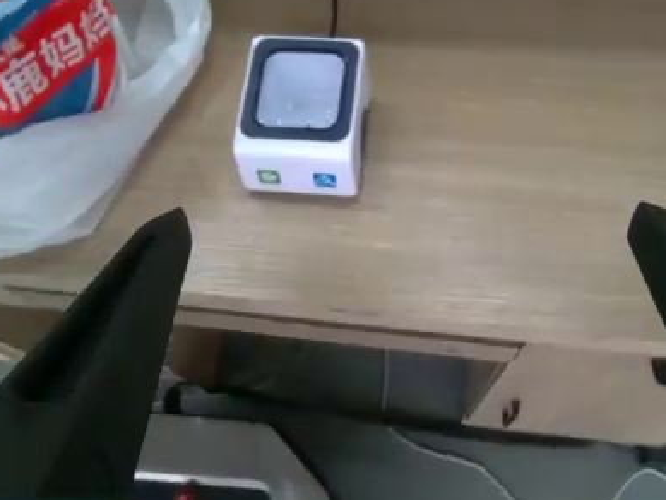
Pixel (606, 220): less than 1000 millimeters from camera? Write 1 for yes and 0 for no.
1
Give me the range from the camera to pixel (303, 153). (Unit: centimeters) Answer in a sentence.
Measured from the camera, pixel (303, 153) is 42.5 centimeters away.
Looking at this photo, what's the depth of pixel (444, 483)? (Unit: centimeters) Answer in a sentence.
The distance from the camera to pixel (444, 483) is 103.1 centimeters.
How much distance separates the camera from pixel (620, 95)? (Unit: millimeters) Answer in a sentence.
Pixel (620, 95) is at a depth of 479 millimeters.
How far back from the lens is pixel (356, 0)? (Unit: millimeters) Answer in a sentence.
Pixel (356, 0) sits 549 millimeters from the camera.
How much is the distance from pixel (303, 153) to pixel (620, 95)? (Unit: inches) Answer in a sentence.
The straight-line distance between pixel (303, 153) and pixel (620, 95) is 11.3 inches.
